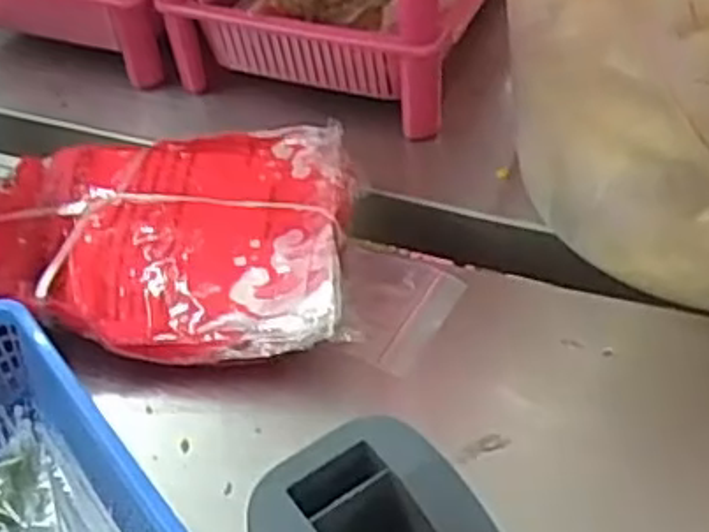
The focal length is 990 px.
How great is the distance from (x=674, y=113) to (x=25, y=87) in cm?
44.5

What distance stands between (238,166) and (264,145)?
0.019m

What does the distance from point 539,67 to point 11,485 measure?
12.25 inches

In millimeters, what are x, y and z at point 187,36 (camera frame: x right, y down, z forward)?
(-106, -146, 631)

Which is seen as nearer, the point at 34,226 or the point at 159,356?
the point at 159,356

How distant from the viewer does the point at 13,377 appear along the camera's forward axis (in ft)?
1.553

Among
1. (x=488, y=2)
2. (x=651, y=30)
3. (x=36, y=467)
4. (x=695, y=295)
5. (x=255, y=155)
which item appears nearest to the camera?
(x=651, y=30)

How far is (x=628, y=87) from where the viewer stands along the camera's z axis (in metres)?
0.430

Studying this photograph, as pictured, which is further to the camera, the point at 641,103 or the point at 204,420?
the point at 204,420

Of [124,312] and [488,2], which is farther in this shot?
[488,2]

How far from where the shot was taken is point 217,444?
461 millimetres

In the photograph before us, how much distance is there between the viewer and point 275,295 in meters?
0.476

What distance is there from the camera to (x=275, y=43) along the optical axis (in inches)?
24.04

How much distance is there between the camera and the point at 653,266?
48.9 centimetres

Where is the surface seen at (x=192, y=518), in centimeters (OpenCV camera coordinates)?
(-7.1, 11.1, 43.7)

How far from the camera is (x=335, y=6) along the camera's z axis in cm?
63.3

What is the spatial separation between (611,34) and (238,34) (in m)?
0.271

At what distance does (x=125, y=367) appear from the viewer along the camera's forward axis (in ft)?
1.608

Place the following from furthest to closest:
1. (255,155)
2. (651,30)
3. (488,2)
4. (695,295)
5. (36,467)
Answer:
(488,2) → (255,155) → (695,295) → (36,467) → (651,30)

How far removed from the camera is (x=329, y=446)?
33.5cm

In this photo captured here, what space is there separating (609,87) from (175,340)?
232 millimetres

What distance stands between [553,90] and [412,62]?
124 millimetres

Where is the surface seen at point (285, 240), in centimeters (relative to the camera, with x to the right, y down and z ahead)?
(-3.4, -1.3, 49.8)
